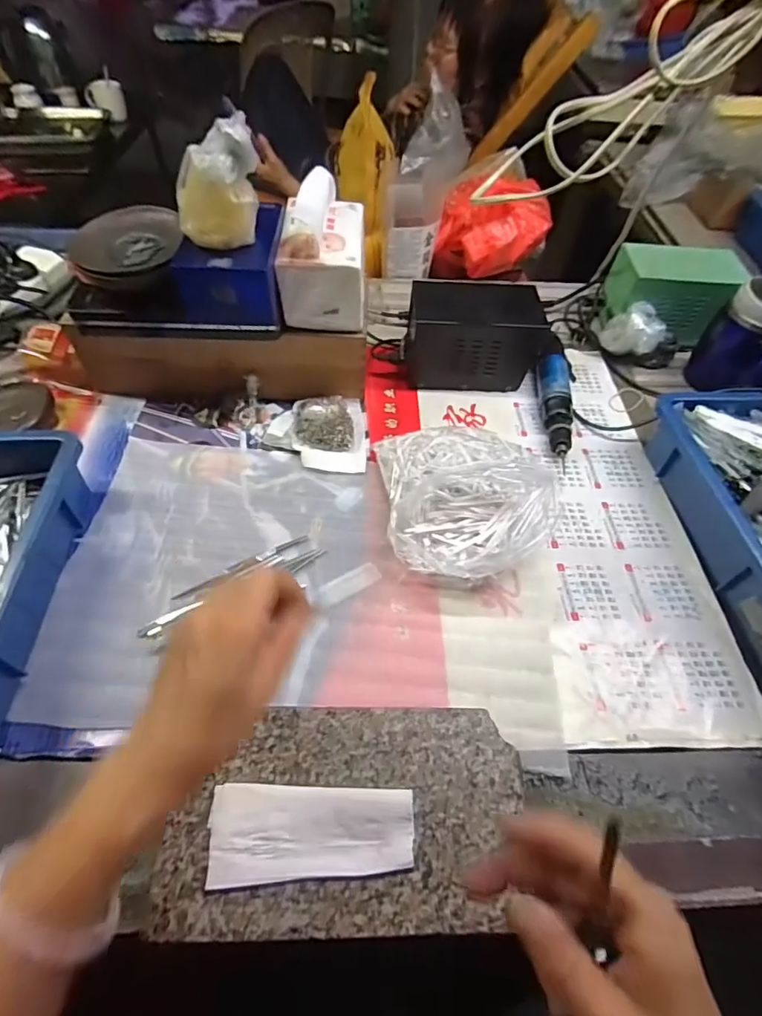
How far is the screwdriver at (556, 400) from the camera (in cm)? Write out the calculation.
Edge pixels: (555, 335), (555, 456)
True size across the view ≈ 15.6 cm
Size in pixels = 456 - 335 = 121 px
Focal length ≈ 480 px
Depth = focal length · true size / size in pixels = 480 · 15.6 / 121 = 61.9 cm
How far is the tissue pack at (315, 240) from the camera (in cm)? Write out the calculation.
Edge pixels: (318, 167), (321, 331)
True size across the view ≈ 18.0 cm
Size in pixels = √((321 - 318)² + (331 - 167)²) = 164 px
Depth = focal length · true size / size in pixels = 480 · 18.0 / 164 = 52.7 cm
